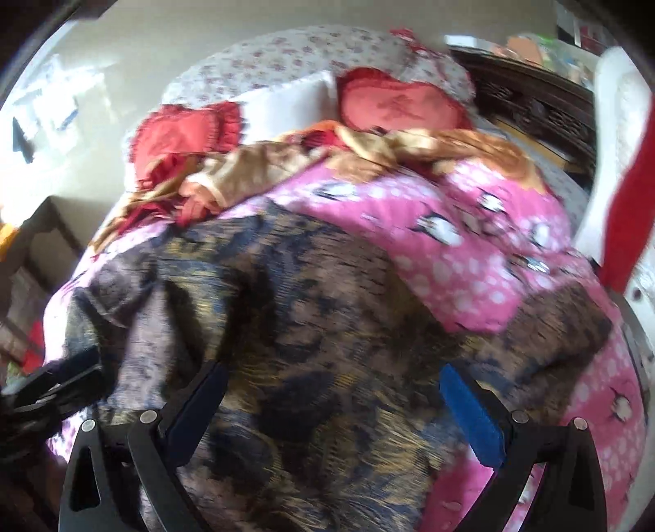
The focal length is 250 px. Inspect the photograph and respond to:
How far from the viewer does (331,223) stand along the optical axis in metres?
0.231

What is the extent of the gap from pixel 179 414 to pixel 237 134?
681mm

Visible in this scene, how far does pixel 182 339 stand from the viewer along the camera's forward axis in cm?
19.6

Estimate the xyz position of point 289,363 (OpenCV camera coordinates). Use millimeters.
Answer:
(-30, 57, 185)

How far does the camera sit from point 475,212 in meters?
0.324

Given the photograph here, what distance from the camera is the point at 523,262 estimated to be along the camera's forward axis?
0.245m

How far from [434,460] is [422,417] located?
34mm

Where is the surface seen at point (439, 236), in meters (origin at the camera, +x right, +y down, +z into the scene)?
(0.109, -0.052, 0.229)

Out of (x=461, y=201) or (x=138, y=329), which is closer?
(x=138, y=329)

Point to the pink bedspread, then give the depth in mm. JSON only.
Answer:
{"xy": [471, 254], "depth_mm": 220}

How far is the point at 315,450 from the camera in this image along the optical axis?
151 millimetres

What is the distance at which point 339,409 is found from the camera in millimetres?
164

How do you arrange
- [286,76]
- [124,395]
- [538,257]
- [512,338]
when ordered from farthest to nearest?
1. [286,76]
2. [538,257]
3. [124,395]
4. [512,338]

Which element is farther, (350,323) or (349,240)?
(349,240)

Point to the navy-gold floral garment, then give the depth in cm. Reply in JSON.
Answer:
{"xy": [311, 327], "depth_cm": 18.6}

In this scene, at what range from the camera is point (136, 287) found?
0.737 feet

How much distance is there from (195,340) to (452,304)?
0.232 meters

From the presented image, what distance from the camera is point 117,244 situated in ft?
0.971

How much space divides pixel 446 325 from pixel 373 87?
2.468ft
